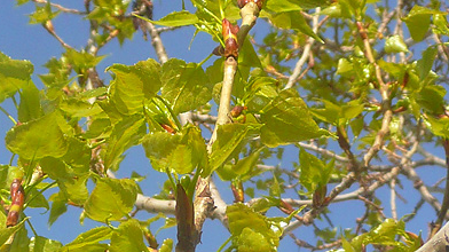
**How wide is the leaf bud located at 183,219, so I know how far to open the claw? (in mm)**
6 mm

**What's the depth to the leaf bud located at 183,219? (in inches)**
11.5 in

